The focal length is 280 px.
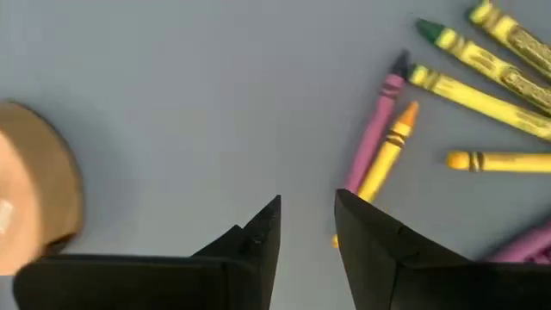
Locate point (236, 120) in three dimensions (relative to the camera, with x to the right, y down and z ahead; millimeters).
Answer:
(-25, -23, 169)

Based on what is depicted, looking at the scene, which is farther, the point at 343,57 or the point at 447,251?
the point at 343,57

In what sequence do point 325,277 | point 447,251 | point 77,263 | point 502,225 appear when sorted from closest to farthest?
point 77,263, point 447,251, point 502,225, point 325,277

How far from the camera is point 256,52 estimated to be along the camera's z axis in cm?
15.8

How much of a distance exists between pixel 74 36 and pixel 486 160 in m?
0.260

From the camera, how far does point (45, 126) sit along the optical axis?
209mm

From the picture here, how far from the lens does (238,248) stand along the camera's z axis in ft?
0.209

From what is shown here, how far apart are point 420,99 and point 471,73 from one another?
24mm

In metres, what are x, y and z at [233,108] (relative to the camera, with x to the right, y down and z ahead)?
(-0.027, -0.030, 0.168)

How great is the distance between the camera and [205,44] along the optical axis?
0.165 metres

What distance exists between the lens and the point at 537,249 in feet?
0.437

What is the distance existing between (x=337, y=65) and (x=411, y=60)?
0.117ft

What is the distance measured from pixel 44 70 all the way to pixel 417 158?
0.852 ft

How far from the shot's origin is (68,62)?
195 mm

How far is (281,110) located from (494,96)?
10.4cm

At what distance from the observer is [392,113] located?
14.3 cm

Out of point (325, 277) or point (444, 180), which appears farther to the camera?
point (325, 277)

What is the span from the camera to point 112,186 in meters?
0.208

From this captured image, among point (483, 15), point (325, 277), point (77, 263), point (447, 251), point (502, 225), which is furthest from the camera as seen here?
point (325, 277)

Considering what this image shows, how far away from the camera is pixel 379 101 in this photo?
14.2 cm

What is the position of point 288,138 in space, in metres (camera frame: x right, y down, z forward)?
(0.006, -0.011, 0.163)

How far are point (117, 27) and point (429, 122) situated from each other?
196 millimetres

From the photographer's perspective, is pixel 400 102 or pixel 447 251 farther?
pixel 400 102
